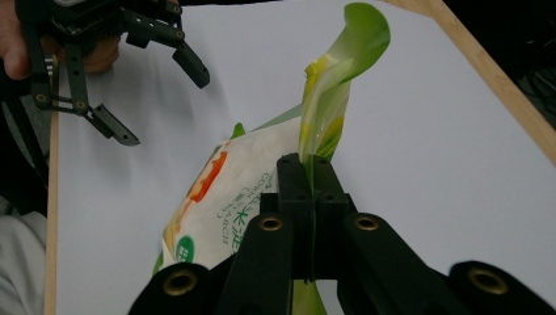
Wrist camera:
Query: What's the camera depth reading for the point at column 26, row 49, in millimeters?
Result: The depth is 206 mm.
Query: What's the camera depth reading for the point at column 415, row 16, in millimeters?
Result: The depth is 439 mm.
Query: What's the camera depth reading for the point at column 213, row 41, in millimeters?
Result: The depth is 349 mm.
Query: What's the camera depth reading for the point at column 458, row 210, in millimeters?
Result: The depth is 288 mm.
